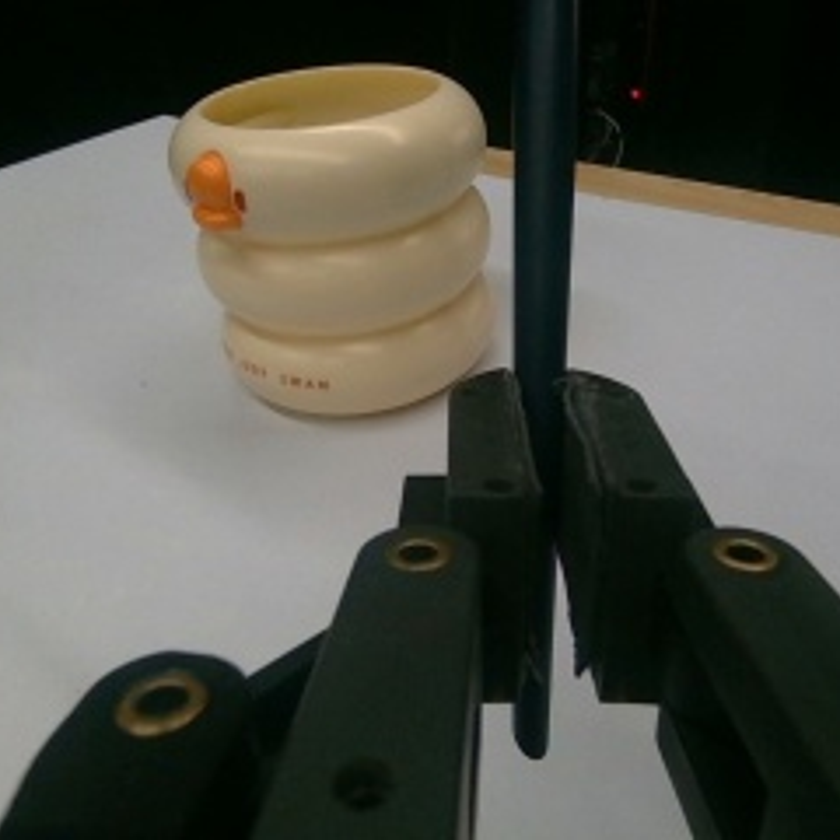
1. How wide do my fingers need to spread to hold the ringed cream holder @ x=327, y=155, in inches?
Something like 3.7 inches.
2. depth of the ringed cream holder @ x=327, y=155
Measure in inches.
Roughly 8.2 inches.
